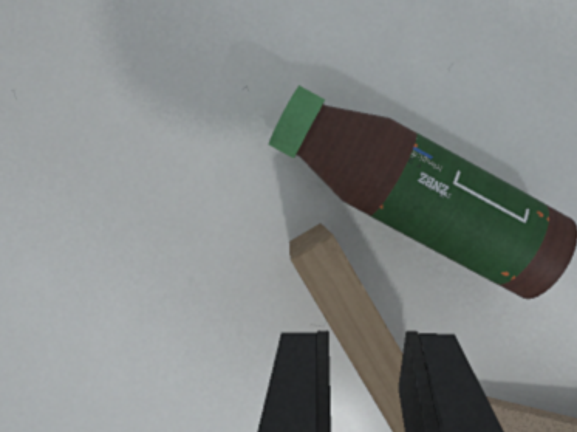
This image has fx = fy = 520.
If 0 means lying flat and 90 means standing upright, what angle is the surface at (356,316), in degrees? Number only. 0
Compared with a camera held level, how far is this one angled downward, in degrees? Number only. 87
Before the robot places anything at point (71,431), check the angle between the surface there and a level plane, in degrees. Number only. 0
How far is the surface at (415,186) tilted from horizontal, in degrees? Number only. 7
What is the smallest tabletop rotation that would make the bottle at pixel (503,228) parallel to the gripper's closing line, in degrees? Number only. 28
